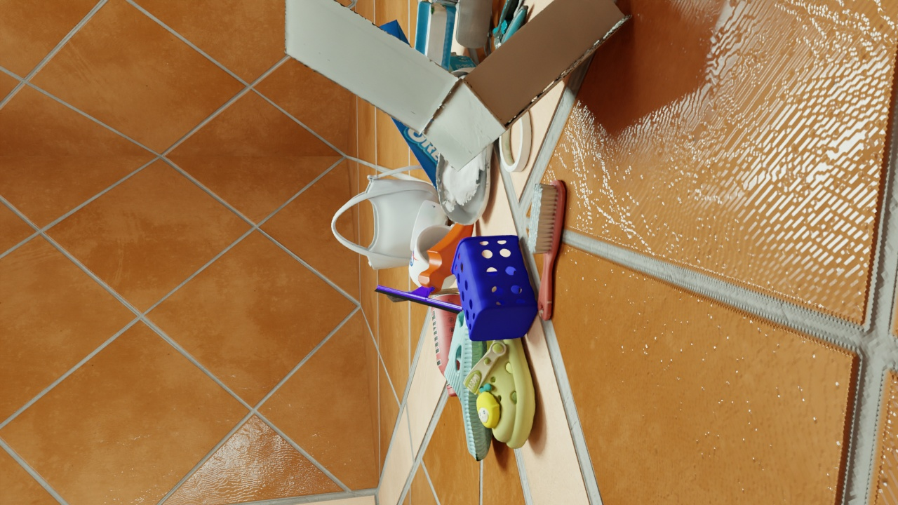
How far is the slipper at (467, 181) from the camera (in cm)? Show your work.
Edge pixels: (492, 144), (453, 222)
True span parallel to the image plane ≈ 13.2 cm
Span in pixels = sqrt((492 - 453)^2 + (222 - 144)^2) = 87 px
Focal length ≈ 640 px
Depth = focal length * true span / span in pixels = 640 * 13.2 / 87 = 97.1 cm
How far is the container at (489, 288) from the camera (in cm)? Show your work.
Edge pixels: (494, 236), (494, 340)
True span parallel to the image plane ≈ 13.7 cm
Span in pixels = 340 - 236 = 104 px
Depth = focal length * true span / span in pixels = 640 * 13.7 / 104 = 84.3 cm
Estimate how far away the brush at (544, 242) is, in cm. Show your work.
Edge pixels: (560, 180), (542, 320)
True span parallel to the image plane ≈ 16.4 cm
Span in pixels = sqrt((560 - 542)^2 + (320 - 180)^2) = 141 px
Depth = focal length * true span / span in pixels = 640 * 16.4 / 141 = 74.4 cm
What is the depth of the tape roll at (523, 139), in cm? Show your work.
Edge pixels: (522, 115), (522, 170)
True span parallel to the image plane ≈ 7.3 cm
Span in pixels = 170 - 115 = 55 px
Depth = focal length * true span / span in pixels = 640 * 7.3 / 55 = 84.9 cm
